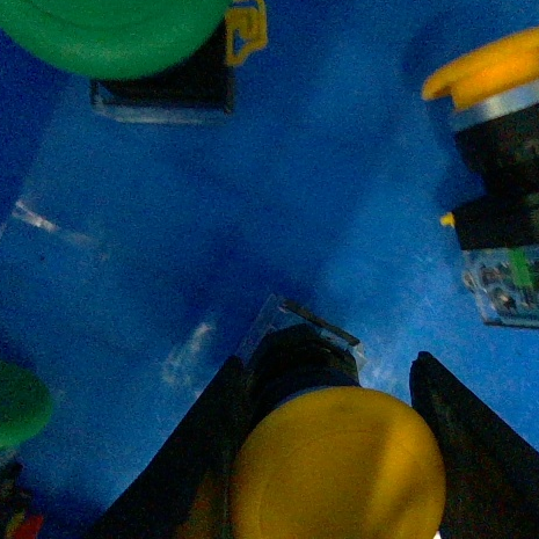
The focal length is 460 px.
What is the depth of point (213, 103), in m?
0.11
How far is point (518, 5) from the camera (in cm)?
14.3
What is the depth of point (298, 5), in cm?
13.6
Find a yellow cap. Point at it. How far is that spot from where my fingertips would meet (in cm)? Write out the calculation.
Where the fingertips would meet: at (319, 364), depth ~ 10.2 cm
Yellow cap: at (342, 463), depth ~ 7.1 cm
Ahead = object depth - fingertip depth = 7.1 - 10.2 = -3.1 cm
Right of the fingertips ~ 0.1 cm
Down from the fingertips ~ 0.9 cm
Total distance = sqrt(ahead**2 + right**2 + down**2) = sqrt((-3.1)**2 + 0.1**2 + 0.9**2) = 3.2 cm
